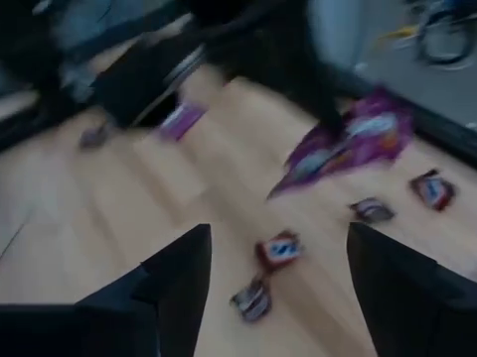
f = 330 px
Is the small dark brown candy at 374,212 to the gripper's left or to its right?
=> right
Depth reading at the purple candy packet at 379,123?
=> 174 mm
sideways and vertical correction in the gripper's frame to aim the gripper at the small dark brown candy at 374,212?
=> 128 mm to the right, 96 mm down
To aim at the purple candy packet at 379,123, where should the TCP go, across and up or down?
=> 64 mm to the right, 23 mm up
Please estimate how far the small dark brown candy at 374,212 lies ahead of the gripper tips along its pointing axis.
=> 211 mm
